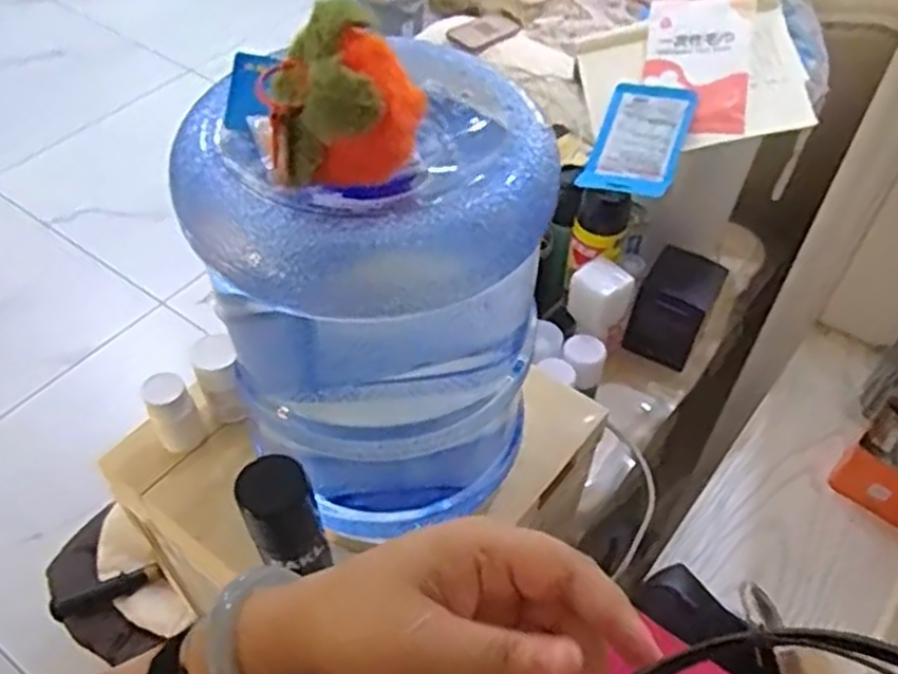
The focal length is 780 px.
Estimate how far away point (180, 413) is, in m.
0.595
